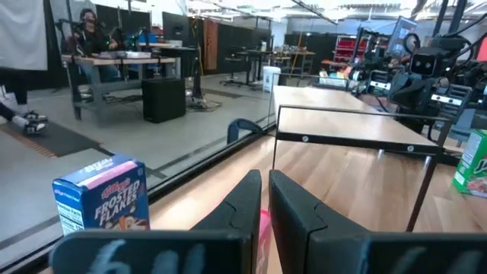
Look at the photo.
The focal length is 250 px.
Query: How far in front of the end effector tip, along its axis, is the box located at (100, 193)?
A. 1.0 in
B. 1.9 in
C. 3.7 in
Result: C.
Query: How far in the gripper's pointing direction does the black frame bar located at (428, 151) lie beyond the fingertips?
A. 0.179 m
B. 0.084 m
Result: A.
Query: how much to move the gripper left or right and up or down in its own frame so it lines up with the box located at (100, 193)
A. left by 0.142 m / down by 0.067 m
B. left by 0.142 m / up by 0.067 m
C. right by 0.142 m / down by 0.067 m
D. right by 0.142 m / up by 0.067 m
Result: A.
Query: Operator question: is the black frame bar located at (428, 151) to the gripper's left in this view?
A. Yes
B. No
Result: B.
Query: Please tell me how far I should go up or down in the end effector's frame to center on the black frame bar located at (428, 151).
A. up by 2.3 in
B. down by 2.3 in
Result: B.
